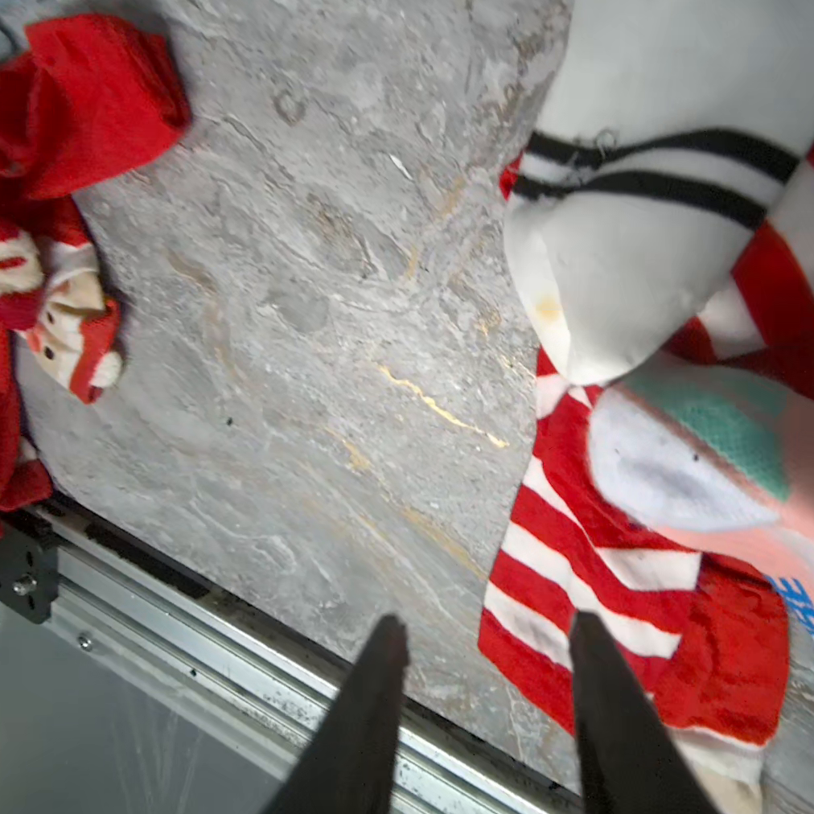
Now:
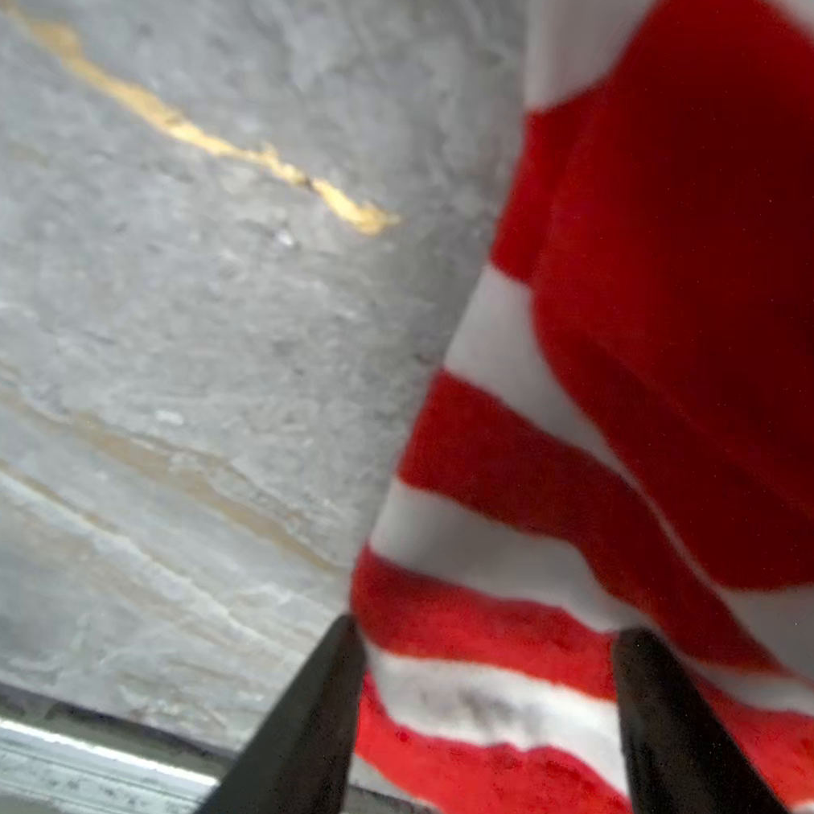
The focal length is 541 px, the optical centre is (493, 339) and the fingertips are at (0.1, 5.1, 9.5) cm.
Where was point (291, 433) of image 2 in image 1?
[473, 512]
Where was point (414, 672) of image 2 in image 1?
[513, 606]
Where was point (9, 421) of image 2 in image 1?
[381, 506]
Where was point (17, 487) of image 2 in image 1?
[374, 534]
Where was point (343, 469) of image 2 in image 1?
[489, 527]
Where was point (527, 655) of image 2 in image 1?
[552, 610]
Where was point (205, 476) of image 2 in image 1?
[441, 530]
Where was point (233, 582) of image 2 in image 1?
[444, 583]
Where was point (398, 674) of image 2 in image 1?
[507, 605]
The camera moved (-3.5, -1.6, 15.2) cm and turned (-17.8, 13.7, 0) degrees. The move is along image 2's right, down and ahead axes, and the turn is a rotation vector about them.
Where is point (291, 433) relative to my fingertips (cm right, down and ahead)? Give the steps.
Same point in image 1: (473, 512)
Lens distortion: small, but non-square pixels can throw off triangulation
Estimated depth ≈ 7.6 cm
Right of the camera = (x − centre x) × depth / focal length = (291 − 493) × 7.6 / 541 = -2.8 cm
Down from the camera = (y − centre y) × depth / focal length = (433 − 339) × 7.6 / 541 = 1.3 cm
Offset = (right, down, depth) − fingertips = (-2.8, 1.3, 7.6) − (0.1, 5.1, 9.5) = (-2.9, -3.8, -1.9) cm
Between the fingers? no
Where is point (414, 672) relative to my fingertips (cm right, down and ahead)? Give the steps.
Same point in image 1: (513, 606)
Lens distortion: small
With the camera's turn undone = (513, 606) rotated by (17.8, -13.7, 0) degrees = (385, 422)
Disparity in y = 422 − 672 = -250 px
Pixels from centre = 422 − 339 = 83 px
Depth = (focal length × move down − pixels from centre × move ahead) / disparity = (541 × (-1.6) − 83 × 15.2) / (-250) = (-865.6 − 1261.6) / (-250) = -2127.2 / (-250) = 8.5 cm
Right of the camera ≈ -1.2 cm
Down from the camera ≈ 4.9 cm
Offset = (right, down, depth) − fingertips = (-1.2, 4.9, 8.5) − (0.1, 5.1, 9.5) = (-1.3, -0.2, -1.0) cm
Between the fingers? yes
